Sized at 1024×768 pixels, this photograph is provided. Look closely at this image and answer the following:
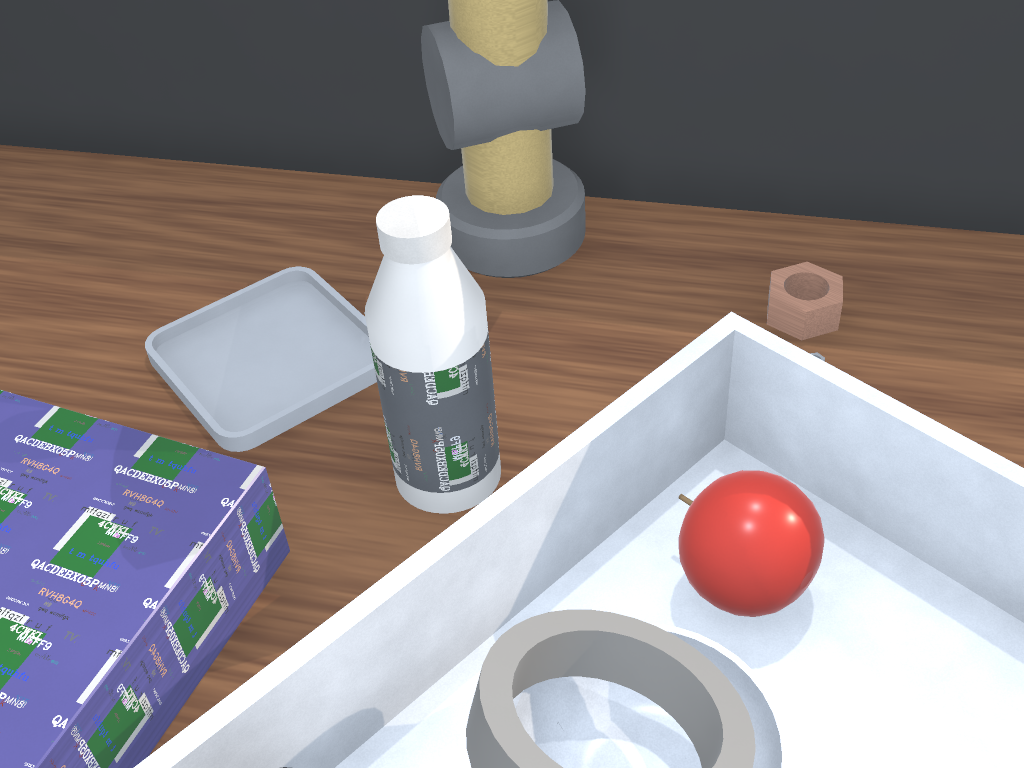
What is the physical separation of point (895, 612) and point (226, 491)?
11.49 inches

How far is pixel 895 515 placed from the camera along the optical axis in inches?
20.60

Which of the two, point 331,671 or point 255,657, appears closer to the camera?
point 331,671

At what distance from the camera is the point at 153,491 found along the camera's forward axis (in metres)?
0.506

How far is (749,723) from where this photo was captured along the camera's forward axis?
0.419 metres

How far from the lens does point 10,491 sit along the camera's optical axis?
511mm

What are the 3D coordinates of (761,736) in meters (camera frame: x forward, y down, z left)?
(0.446, 0.133, -0.094)

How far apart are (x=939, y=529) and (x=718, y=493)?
10.3 cm

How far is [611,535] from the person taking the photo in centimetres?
54.6

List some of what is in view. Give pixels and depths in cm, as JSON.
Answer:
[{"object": "tray", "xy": [265, 357], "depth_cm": 65.2}, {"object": "bottle", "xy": [432, 361], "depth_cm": 49.9}]

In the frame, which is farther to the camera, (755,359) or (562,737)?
(755,359)

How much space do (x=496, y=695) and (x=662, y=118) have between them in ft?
1.346

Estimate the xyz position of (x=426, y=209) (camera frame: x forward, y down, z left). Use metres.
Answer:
(0.482, -0.071, 0.035)

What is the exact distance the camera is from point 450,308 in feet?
1.610

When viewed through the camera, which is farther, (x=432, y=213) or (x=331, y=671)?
(x=432, y=213)

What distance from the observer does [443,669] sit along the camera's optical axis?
494 millimetres

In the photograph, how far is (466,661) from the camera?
501mm

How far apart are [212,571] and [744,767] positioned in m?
0.230
